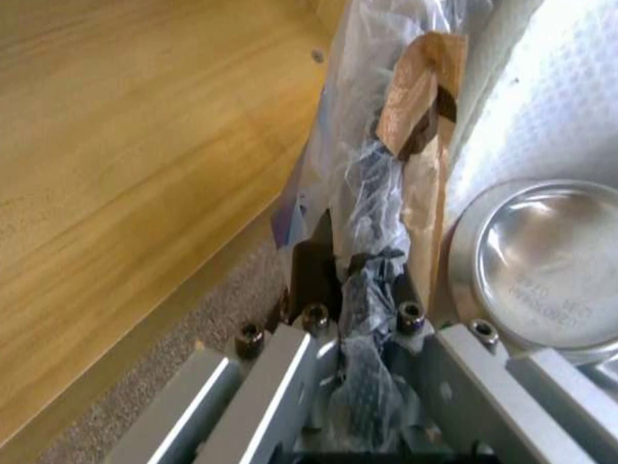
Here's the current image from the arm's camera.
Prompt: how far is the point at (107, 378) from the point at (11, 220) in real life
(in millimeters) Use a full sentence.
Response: The straight-line distance between the point at (11, 220) and the point at (107, 378) is 93 millimeters.

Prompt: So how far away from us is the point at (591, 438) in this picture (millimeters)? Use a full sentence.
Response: Seen from the camera, the point at (591, 438) lies at a depth of 67 millimeters.

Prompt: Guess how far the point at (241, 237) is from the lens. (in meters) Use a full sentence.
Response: The camera is separated from the point at (241, 237) by 0.255 meters.

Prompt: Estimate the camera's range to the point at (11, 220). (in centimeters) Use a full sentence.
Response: The range from the camera to the point at (11, 220) is 19.3 centimeters.

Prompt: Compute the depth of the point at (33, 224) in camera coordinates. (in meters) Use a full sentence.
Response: Along the camera's viewing axis, the point at (33, 224) is 0.196 meters out.

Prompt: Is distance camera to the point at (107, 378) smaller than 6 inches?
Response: Nope

